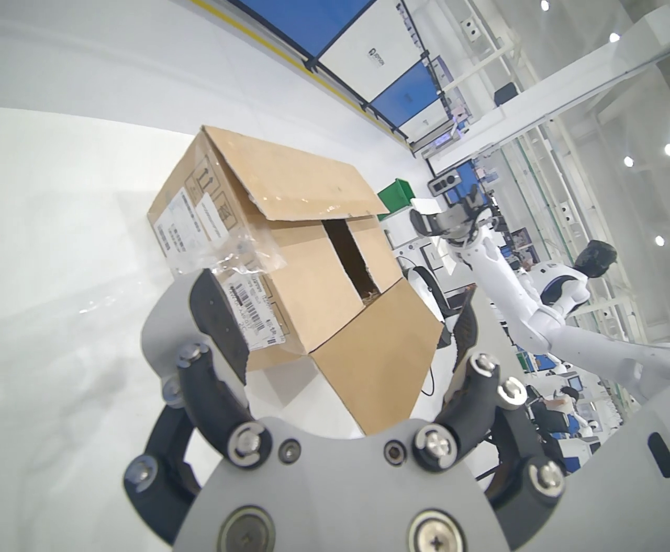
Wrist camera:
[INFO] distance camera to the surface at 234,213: 22.8 cm.
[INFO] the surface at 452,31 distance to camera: 421.2 cm.
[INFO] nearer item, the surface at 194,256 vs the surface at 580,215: The surface at 194,256.
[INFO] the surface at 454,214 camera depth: 48.1 cm.
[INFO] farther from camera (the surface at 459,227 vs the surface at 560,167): The surface at 560,167.
